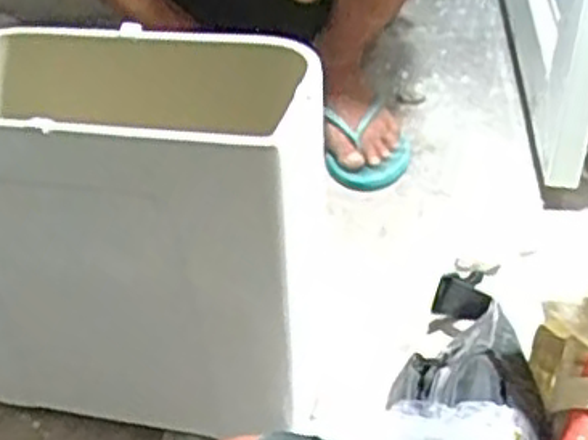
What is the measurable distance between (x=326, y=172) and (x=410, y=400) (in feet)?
1.382

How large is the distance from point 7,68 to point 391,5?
46.9 centimetres

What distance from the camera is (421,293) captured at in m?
1.011

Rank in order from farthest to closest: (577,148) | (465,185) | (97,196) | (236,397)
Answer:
(465,185) > (577,148) > (236,397) > (97,196)

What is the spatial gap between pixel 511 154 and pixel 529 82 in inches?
3.98

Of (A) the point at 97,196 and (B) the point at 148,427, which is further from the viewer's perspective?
(B) the point at 148,427

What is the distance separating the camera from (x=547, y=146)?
101.8cm

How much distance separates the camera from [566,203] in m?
1.061

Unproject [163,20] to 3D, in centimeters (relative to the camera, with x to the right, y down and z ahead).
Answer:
(-16.8, -25.6, 117.0)

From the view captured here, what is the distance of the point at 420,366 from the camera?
0.755 meters

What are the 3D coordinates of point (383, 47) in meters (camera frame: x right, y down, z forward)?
(0.129, -0.251, 1.330)

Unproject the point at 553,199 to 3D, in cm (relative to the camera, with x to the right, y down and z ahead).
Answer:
(30.1, -2.3, 105.8)

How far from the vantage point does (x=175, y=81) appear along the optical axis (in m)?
0.766

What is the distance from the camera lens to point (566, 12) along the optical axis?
1033mm

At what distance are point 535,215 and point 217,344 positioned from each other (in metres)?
0.515

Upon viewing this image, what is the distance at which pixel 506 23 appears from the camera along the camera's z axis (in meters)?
1.340

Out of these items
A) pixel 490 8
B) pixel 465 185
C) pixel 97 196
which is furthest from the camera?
pixel 490 8

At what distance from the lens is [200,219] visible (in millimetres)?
645

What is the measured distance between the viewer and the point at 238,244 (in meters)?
0.654

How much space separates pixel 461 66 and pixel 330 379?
59.1 centimetres

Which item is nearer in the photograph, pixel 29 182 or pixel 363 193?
pixel 29 182

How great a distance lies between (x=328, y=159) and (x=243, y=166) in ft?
1.635
